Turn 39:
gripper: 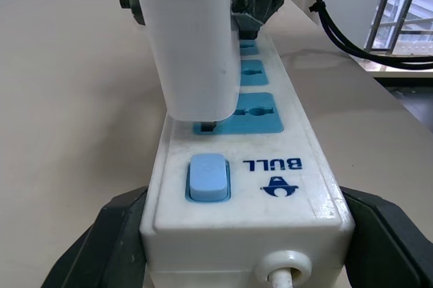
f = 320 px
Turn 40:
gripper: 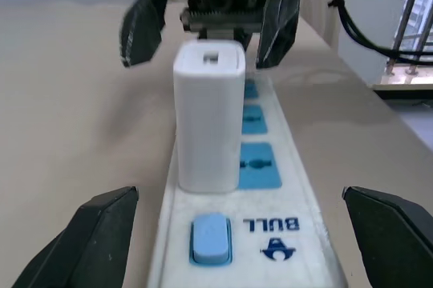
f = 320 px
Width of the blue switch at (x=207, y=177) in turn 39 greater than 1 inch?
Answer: No.
